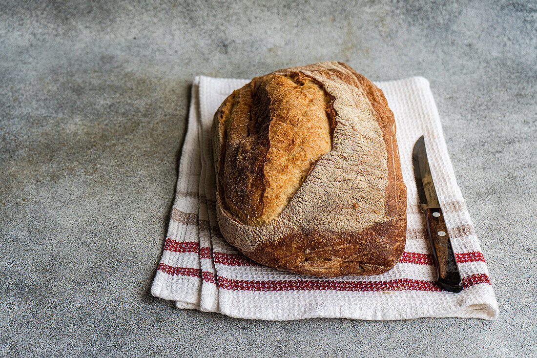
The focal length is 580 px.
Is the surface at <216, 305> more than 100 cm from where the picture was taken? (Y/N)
N
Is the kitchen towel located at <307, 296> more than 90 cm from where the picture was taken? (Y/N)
N
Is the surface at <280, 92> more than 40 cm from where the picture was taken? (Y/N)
Y
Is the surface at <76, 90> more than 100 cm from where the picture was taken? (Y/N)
N
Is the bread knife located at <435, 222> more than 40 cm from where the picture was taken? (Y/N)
Y
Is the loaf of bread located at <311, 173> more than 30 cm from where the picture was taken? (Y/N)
Y
